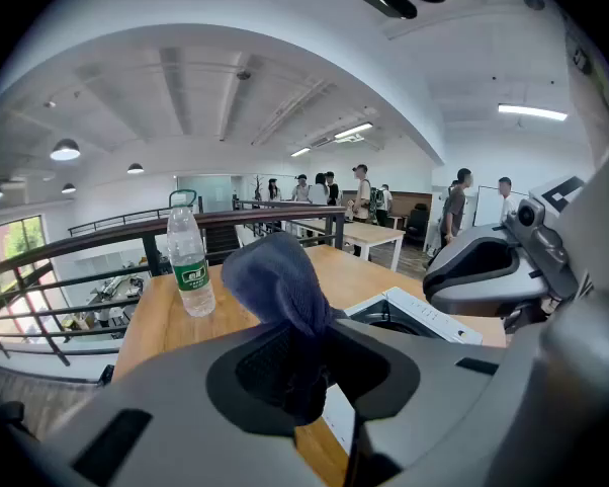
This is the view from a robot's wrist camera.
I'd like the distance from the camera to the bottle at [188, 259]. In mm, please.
Somewhere near 313 millimeters.

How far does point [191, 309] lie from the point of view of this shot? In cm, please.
Roughly 33.8 centimeters.

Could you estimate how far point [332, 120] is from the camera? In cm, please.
Around 353.0 centimeters.

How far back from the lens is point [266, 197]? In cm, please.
That's 404.4 centimeters.

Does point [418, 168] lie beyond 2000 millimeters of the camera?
Yep

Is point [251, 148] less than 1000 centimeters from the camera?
Yep

